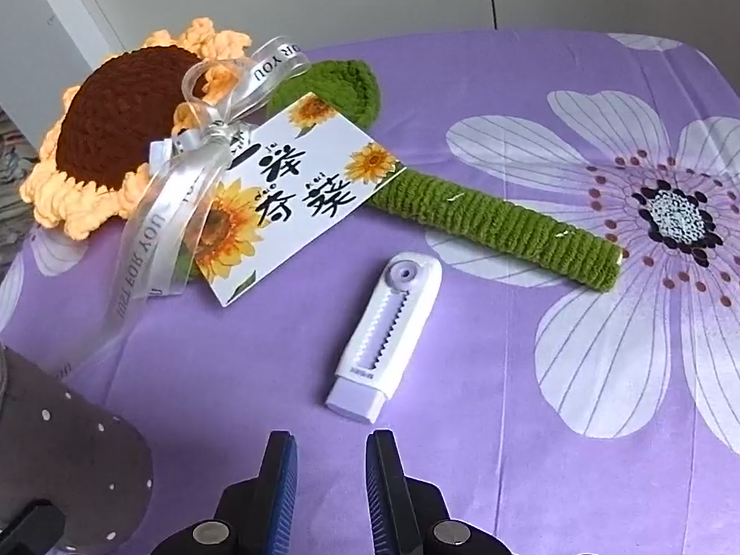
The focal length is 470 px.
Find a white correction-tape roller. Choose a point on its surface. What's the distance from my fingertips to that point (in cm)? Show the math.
Where the fingertips would meet: at (337, 451), depth ≈ 12.9 cm
White correction-tape roller: at (377, 354), depth ≈ 18.1 cm
Ahead = object depth − fingertip depth = 18.1 − 12.9 = 5.2 cm
Right of the fingertips ≈ 1.6 cm
Down from the fingertips ≈ -2.4 cm
Total distance = √(ahead² + right² + down²) = √(5.2² + 1.6² + (-2.4)²) = 5.9 cm
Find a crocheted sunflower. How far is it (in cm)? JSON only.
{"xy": [91, 173], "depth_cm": 26.9}
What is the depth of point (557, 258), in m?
0.178
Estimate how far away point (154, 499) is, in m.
0.187
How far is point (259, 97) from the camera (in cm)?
25.6
